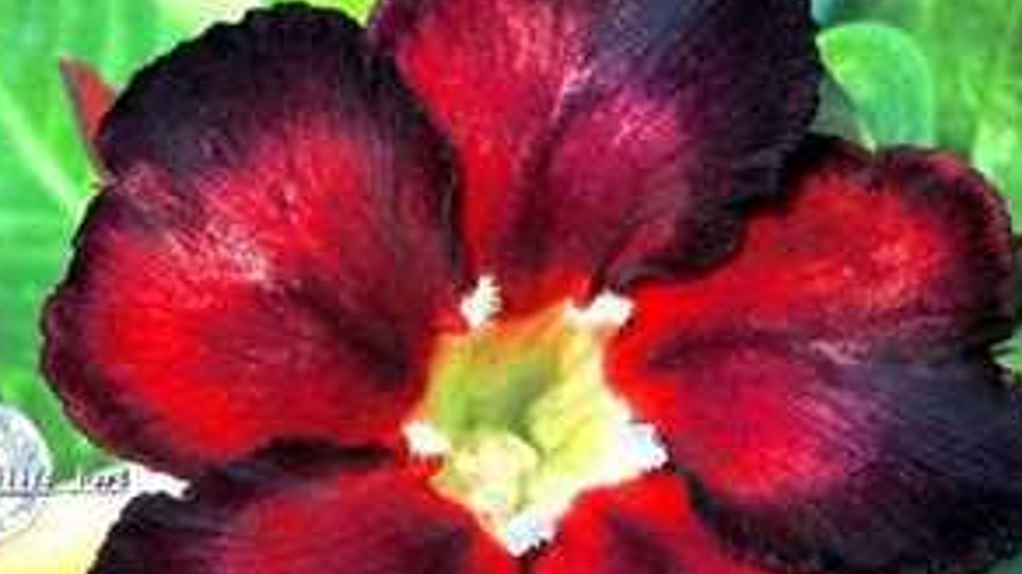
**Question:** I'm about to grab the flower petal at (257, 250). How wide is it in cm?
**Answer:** 3

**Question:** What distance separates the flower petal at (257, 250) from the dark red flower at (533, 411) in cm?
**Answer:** 3

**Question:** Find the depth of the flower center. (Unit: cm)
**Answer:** 35

